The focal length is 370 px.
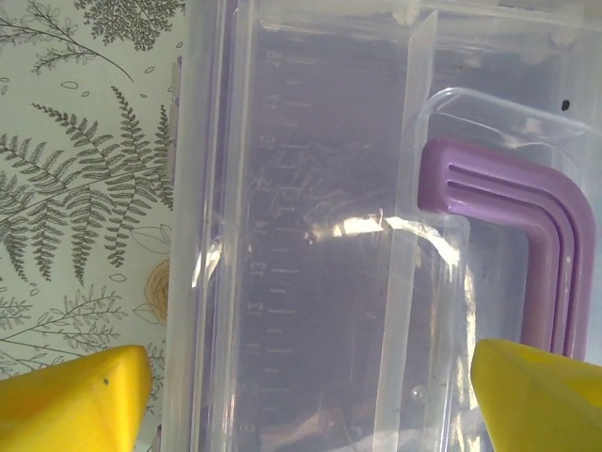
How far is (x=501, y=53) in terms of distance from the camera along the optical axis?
0.22 metres

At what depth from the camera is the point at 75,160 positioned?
0.20m

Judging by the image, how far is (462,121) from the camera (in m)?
0.22

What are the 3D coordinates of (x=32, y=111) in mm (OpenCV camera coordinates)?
(-149, -63, 199)

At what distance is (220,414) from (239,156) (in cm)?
14.7

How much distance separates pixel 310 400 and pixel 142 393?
141 mm

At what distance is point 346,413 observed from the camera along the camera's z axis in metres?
0.21

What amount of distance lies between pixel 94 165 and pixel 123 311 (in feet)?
0.28

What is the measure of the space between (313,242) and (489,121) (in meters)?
0.13

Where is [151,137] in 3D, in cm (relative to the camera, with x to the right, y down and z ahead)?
(-8.6, -5.0, 20.5)

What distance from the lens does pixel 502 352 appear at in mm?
80

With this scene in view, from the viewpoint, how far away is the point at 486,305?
22.2cm

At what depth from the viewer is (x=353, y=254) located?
21.0cm

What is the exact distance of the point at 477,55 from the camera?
0.22 metres
